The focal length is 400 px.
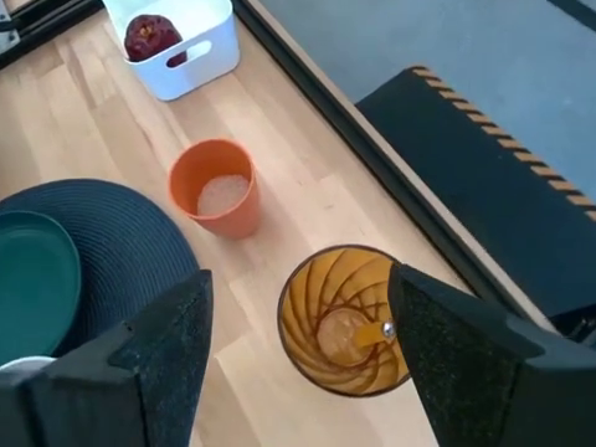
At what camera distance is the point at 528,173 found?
1240 millimetres

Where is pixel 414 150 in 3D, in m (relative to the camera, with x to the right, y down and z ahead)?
(0.357, -0.226, 1.299)

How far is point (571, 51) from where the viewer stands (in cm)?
142.4

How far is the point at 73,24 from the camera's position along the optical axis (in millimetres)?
597

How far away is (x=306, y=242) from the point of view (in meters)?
0.434

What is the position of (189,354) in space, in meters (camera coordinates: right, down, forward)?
(-0.022, 0.027, 0.081)

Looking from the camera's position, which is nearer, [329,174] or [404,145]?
[329,174]

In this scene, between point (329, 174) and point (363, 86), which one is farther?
point (363, 86)

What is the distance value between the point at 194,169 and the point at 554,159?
1250 mm

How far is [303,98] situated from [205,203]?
18.6cm

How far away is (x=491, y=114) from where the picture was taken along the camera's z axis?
135.7cm

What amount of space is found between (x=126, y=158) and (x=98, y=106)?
103mm

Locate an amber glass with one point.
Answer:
[339,325]

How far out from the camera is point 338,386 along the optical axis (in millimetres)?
241

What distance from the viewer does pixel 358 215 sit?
1.441ft

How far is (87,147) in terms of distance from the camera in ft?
1.666

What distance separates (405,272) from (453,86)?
147.7cm

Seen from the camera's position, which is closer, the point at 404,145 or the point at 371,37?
the point at 404,145
